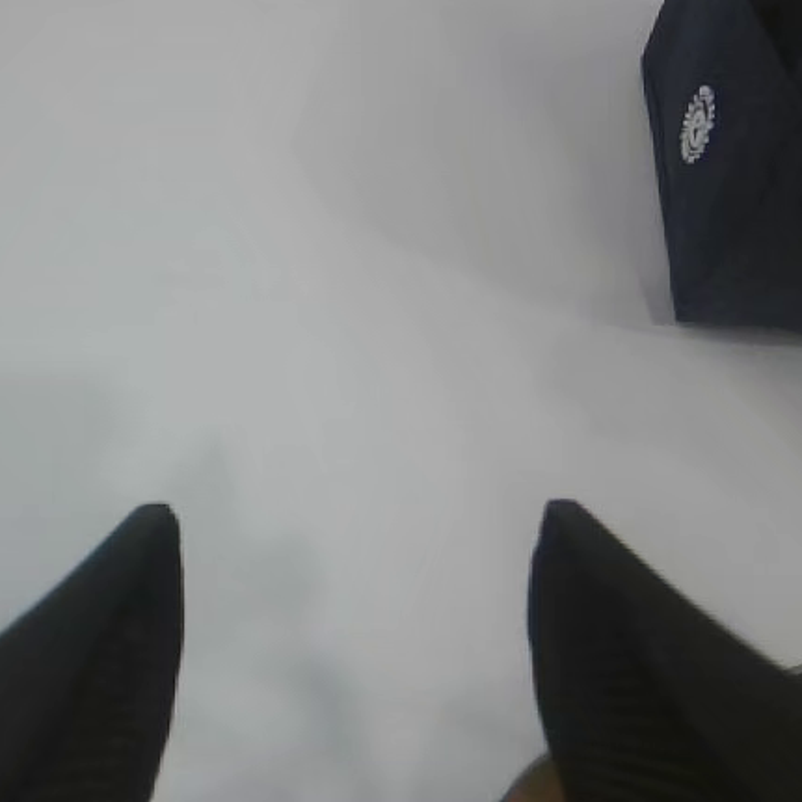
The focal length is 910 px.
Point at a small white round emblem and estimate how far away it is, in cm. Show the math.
Pixel: (698, 123)
Edge pixels: (686, 162), (708, 88)
Size in pixels = sqrt((708 - 686)^2 + (162 - 88)^2) = 77 px
Real size ≈ 3.6 cm
Distance = focal length * real size / size in pixels = 910 * 3.6 / 77 = 42.5 cm
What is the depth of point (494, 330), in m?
0.46
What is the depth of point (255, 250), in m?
0.51
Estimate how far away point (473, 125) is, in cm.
55.2
